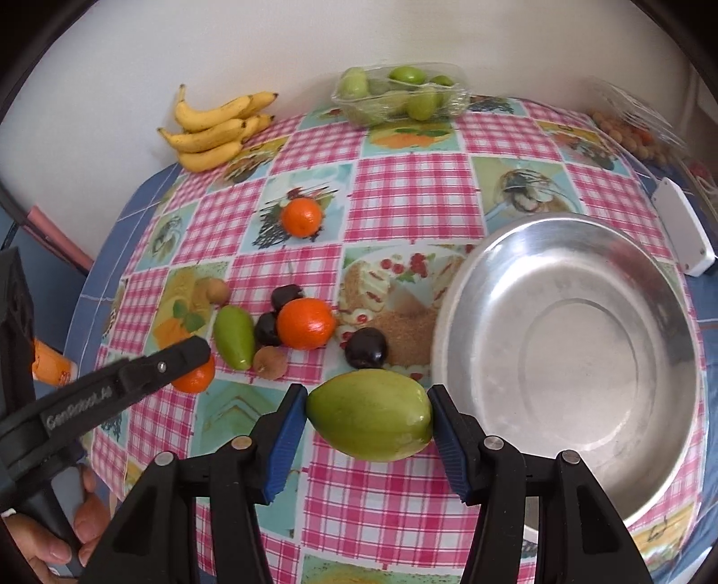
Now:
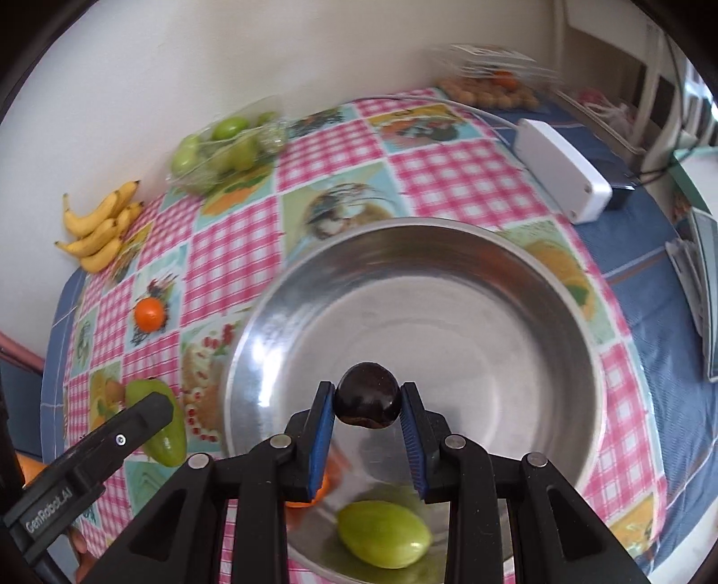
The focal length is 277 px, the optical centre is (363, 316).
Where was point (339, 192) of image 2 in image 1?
[528, 175]
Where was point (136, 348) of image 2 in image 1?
[261, 251]
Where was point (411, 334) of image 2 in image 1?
[592, 315]
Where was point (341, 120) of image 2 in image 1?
[511, 112]
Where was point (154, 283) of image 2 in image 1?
[297, 191]
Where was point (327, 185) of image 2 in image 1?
[516, 165]
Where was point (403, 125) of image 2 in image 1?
[569, 139]
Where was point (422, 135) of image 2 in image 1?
[588, 156]
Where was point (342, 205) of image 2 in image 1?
[533, 188]
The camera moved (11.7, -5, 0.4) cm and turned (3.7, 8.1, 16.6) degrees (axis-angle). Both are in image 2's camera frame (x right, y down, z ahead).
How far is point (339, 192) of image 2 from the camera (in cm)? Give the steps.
Match in image 1: (528, 175)
Lens distortion: too large to triangulate
Depth ≈ 25.1 cm
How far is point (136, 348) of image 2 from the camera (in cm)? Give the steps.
Match in image 1: (261, 251)
Lens distortion: too large to triangulate
Depth ≈ 24.3 cm
